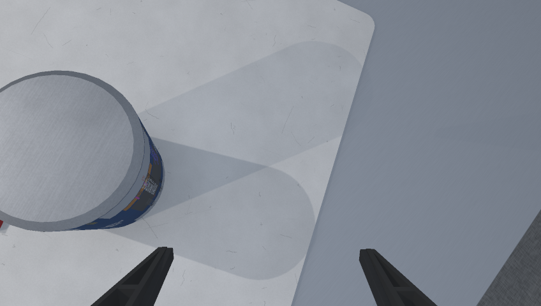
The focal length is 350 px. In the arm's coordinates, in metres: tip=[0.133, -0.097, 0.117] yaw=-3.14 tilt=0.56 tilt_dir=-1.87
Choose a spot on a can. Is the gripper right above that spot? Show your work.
Can: pixel (73, 155)
Where the gripper would land: (233, 239)
Error right in the image: about -0.082 m
Error up in the image: about 0.039 m
Image right, in the arm's axes = (cos(yaw), sin(yaw)) = (cos(-3.14), sin(-3.14)) = (-1.000, -0.002)
Image up, in the arm's axes = (-sin(yaw), cos(yaw)) = (0.002, -1.000)
Move = error right * image right + error up * image up = -0.082 * (-1.000, -0.002) + 0.039 * (0.002, -1.000) = (0.082, -0.039) m
New position = tip + move = (0.133, -0.097) + (0.082, -0.039) = (0.215, -0.136) m
Length of the move = sqrt(0.082^2 + (-0.039)^2) = 0.091 m
Lined up (within 0.02 m)? 0.091 >= 0.02, so no
